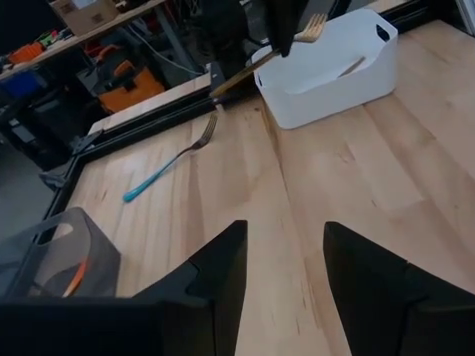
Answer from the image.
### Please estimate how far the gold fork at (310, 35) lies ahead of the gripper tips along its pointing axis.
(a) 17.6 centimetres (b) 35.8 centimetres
b

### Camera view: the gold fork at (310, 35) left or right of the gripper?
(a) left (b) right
b

